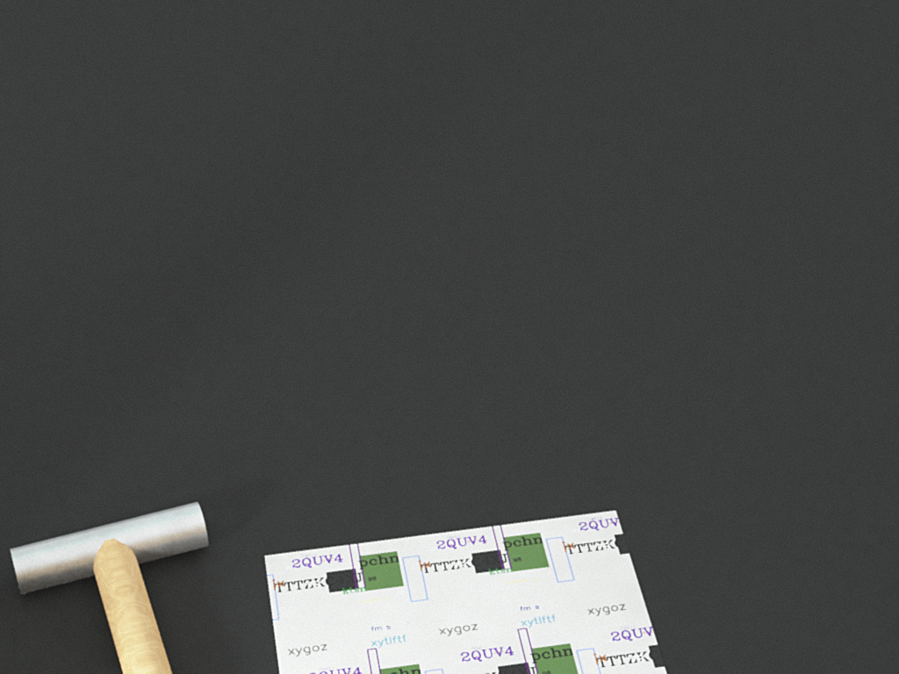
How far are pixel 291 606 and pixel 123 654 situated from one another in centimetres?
10.3

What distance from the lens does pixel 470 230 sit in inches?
55.10

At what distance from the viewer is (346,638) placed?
3.691 feet

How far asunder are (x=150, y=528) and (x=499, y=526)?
205 mm

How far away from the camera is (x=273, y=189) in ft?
4.72

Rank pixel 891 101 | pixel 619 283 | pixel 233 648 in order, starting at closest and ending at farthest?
1. pixel 233 648
2. pixel 619 283
3. pixel 891 101

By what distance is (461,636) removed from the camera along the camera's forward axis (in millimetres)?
1125

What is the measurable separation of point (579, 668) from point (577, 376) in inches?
9.37

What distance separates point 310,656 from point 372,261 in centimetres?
34.7

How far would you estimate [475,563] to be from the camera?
1.17 m

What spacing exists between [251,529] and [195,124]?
420 millimetres

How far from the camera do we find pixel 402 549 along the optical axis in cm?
117.5

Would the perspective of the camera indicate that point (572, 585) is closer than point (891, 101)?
Yes

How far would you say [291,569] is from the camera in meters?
1.16

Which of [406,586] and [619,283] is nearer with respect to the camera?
[406,586]

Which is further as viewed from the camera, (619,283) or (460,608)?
(619,283)

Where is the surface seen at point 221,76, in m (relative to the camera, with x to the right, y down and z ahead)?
(-0.176, -0.201, 1.545)

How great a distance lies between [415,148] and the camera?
147.2 cm

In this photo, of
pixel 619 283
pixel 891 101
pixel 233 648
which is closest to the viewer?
pixel 233 648

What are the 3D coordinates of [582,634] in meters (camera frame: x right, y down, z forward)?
(0.075, 0.167, 1.125)

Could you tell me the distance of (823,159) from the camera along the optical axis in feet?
4.78

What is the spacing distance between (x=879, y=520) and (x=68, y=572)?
474 mm

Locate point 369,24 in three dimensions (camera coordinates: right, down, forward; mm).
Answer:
(-64, -250, 1599)
